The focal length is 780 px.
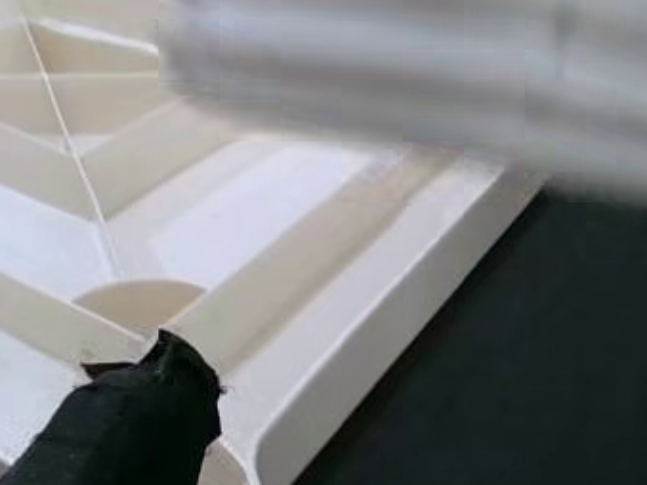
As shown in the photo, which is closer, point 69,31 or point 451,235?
point 451,235

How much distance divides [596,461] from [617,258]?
104 mm

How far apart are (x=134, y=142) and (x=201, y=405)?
0.886ft

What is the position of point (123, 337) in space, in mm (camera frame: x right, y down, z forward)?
(-60, 29, 242)

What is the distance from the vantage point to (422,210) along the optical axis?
1.047ft

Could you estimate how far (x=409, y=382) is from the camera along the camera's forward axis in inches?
9.82

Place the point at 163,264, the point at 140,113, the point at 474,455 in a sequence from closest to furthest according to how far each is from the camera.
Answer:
the point at 474,455 → the point at 163,264 → the point at 140,113

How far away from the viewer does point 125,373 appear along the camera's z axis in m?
0.091

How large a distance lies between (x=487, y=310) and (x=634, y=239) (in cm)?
7.7

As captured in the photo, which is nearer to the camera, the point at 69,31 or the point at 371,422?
the point at 371,422

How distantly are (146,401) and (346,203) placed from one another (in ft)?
0.685

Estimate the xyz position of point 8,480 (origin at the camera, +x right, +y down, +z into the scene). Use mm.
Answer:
(-28, 21, 70)

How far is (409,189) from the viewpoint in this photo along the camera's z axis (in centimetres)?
32.0

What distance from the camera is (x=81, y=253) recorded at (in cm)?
32.2

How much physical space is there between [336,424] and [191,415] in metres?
0.144

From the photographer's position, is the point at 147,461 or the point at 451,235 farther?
the point at 451,235

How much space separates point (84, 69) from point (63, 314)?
22.6cm

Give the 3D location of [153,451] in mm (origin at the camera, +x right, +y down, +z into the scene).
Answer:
(-18, 22, 82)

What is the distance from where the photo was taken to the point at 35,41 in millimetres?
472

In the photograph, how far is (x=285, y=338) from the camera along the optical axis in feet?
0.872

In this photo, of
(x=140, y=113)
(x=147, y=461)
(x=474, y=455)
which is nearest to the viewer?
(x=147, y=461)

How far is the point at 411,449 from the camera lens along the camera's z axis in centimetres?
22.6

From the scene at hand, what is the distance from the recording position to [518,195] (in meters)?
0.315
